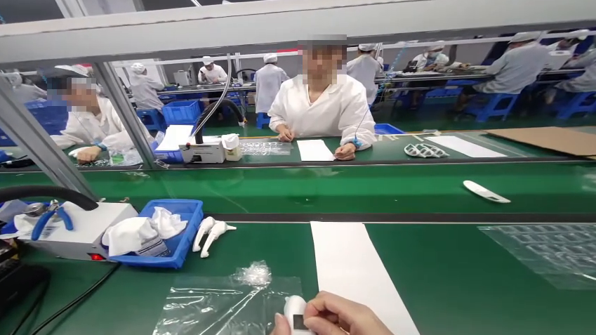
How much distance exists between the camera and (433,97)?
16.948 feet

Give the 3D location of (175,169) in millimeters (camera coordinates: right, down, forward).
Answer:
(-486, 5, 801)

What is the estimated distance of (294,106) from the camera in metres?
1.085

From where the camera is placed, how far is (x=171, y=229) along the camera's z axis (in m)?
0.447

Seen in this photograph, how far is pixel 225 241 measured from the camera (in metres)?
0.449

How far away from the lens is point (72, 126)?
1069 mm

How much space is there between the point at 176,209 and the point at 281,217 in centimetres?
26.9

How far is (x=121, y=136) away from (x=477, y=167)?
54.66 inches

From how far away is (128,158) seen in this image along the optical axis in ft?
2.681

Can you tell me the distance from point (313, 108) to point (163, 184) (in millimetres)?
811

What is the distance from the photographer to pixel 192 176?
0.843 meters

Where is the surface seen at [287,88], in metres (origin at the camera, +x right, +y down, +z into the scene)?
(-0.059, -0.484, 1.101)

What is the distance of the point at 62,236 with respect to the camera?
11.89 inches

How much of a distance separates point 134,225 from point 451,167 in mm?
977

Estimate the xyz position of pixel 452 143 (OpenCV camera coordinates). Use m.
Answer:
(0.619, -0.119, 1.095)

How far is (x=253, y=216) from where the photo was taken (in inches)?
20.72

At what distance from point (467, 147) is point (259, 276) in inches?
41.61
